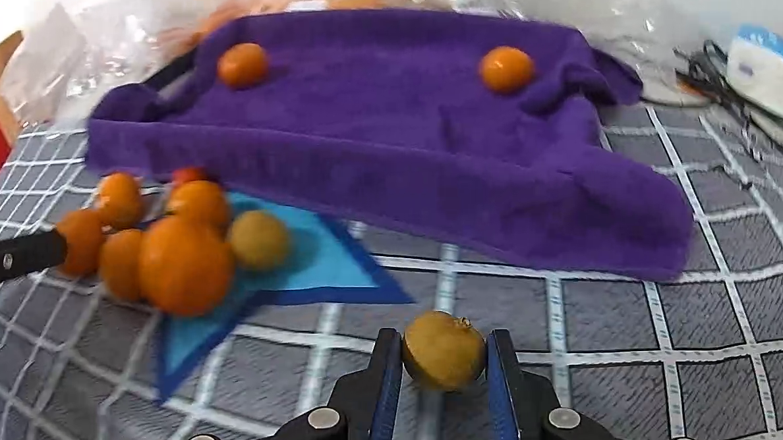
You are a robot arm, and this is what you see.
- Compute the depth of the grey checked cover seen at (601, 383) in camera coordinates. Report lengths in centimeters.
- ~12.6cm
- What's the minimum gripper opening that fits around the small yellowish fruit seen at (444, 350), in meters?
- ~0.023m
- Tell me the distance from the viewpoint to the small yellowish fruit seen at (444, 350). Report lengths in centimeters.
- ~10.7cm
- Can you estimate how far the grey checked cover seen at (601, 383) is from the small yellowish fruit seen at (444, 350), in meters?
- ~0.060m
